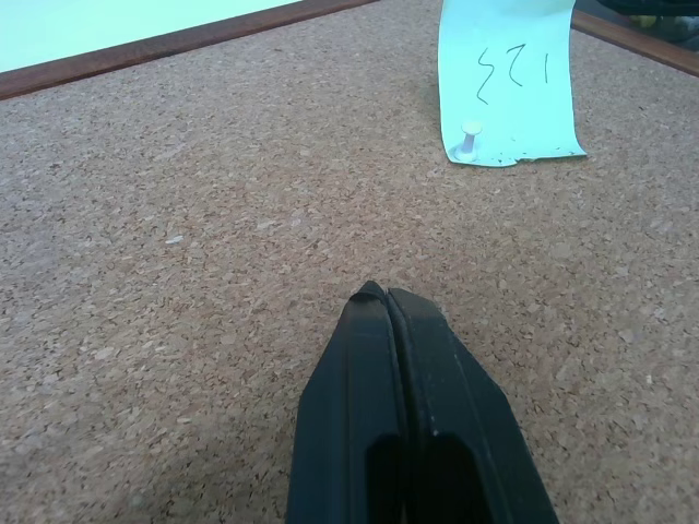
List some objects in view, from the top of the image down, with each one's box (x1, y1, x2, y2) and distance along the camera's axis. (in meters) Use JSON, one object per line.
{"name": "light green paper note", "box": [439, 0, 585, 167], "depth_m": 0.153}
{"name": "white push pin", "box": [454, 121, 482, 162], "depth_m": 0.145}

